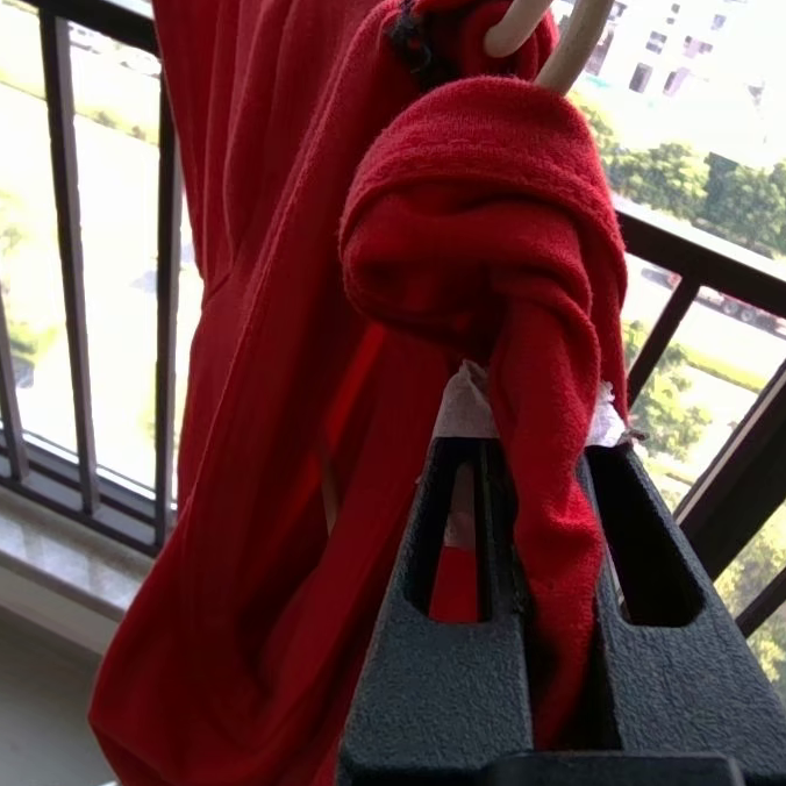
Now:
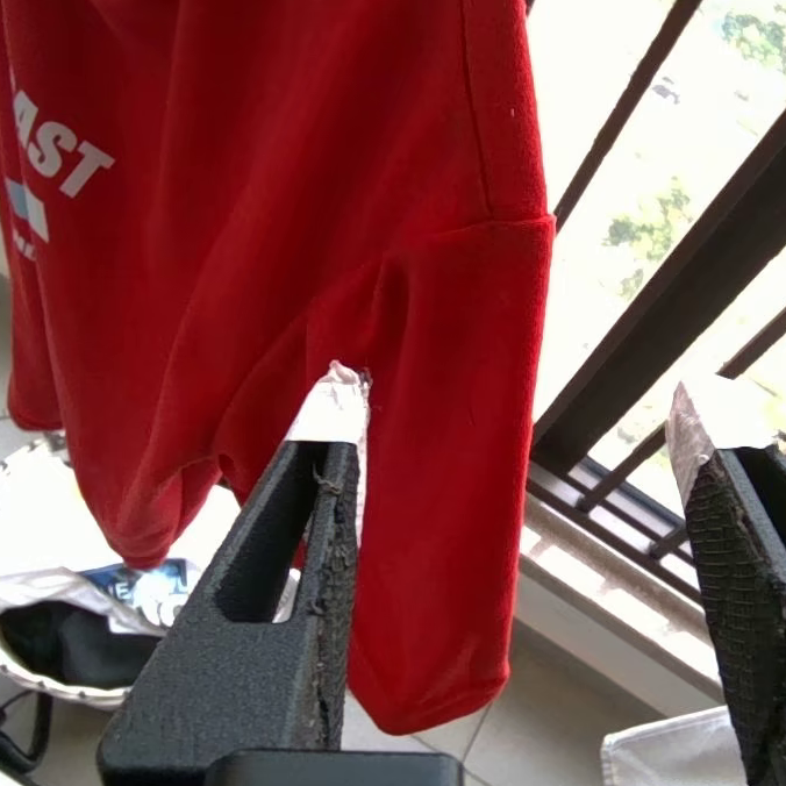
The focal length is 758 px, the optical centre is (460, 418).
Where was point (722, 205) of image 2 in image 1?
[711, 494]
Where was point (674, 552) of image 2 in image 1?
hidden
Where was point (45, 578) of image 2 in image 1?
out of view
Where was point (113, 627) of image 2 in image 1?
out of view
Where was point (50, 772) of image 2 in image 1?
out of view
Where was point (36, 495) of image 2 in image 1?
out of view
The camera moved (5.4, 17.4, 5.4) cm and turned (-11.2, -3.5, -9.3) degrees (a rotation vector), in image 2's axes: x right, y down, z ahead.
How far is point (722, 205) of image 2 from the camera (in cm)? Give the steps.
Same point in image 1: (711, 494)
Lens distortion: small
With the camera's turn undone = (711, 494) rotated by (11.2, 3.5, 9.3) degrees = (758, 390)
Disparity in y = 390 - 205 = 185 px
Pixels from centre = 390 - 418 = -28 px
Depth = (focal length × move down - pixels from centre × move ahead) / disparity = (758 × 17.4 - (-28) × 5.4) / 185 = (13189.2 - (-151.2)) / 185 = 13340.4 / 185 = 72.1 cm
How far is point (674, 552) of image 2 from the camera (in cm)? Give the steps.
Same point in image 1: hidden, so can't triangulate
Depth by eye ≈ 110.4 cm
